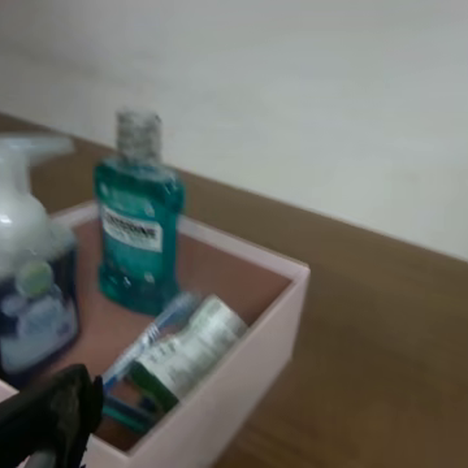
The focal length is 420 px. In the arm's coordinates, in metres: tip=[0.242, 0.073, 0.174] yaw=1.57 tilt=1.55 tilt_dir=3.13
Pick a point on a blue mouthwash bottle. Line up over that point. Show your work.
Blue mouthwash bottle: pixel (139, 189)
Going straight down, the gripper lands: below the picture
Error right in the picture ≈ -0.113 m
Error up in the picture ≈ 0.237 m
Picture right, in the arm's axes = (cos(yaw), sin(yaw)) = (cos(1.57), sin(1.57)) = (0.001, 1.000)
Picture up, in the arm's axes = (-sin(yaw), cos(yaw)) = (-1.000, 0.001)
Move = error right × picture right + error up × picture up = -0.113 × (0.001, 1.000) + 0.237 × (-1.000, 0.001) = (-0.237, -0.113) m
Goal = tip + move = (0.242, 0.073) + (-0.237, -0.113) = (0.005, -0.040) m
Length of the move = √((-0.237)² + (-0.113)²) = 0.263 m
Already lined up (within 0.02 m)? 0.263 ≥ 0.02, so no
